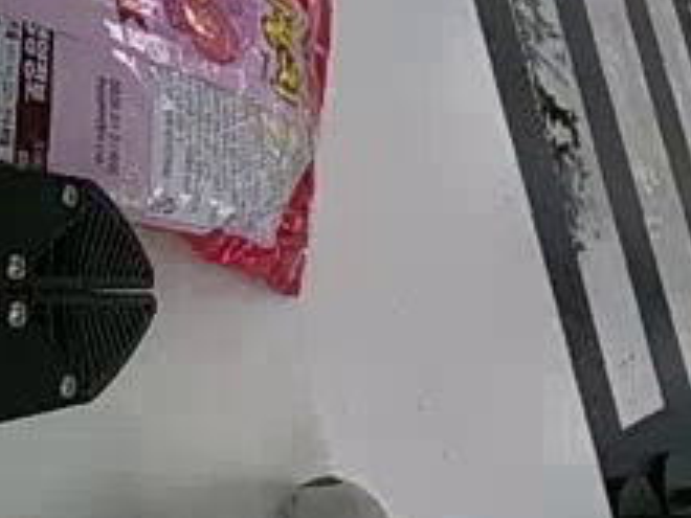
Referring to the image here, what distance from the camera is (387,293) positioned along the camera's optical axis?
410 millimetres

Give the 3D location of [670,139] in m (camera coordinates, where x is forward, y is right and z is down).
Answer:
(3.415, 1.645, -0.603)

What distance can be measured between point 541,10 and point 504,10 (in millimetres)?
317

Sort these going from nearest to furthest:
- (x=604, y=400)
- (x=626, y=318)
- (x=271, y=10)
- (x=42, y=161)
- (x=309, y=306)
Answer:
(x=42, y=161) → (x=271, y=10) → (x=309, y=306) → (x=604, y=400) → (x=626, y=318)

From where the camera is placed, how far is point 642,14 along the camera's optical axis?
3609 millimetres

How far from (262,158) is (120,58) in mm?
70

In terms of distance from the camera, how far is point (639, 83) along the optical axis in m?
3.29

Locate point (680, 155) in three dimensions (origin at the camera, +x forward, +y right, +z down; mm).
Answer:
(3469, 1721, -533)

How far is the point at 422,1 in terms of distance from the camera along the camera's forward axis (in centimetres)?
52.9

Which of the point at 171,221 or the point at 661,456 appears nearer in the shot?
the point at 171,221

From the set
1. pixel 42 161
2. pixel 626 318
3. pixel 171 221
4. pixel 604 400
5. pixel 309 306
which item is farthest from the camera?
pixel 626 318

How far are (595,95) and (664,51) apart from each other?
4.115 ft

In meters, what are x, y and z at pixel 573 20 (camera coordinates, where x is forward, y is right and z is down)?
(2.863, 0.955, -1.000)

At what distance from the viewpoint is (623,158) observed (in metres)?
2.87

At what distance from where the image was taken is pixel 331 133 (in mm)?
413

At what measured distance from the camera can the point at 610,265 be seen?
250.4 cm

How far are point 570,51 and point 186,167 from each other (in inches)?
110.08

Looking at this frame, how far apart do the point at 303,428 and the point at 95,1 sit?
209mm

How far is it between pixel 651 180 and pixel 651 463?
1.33 metres

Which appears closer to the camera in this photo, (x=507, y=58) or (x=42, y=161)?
(x=42, y=161)

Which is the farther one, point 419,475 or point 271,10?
point 419,475

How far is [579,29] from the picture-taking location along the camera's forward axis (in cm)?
289.4

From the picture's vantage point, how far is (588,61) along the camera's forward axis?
2.88 metres
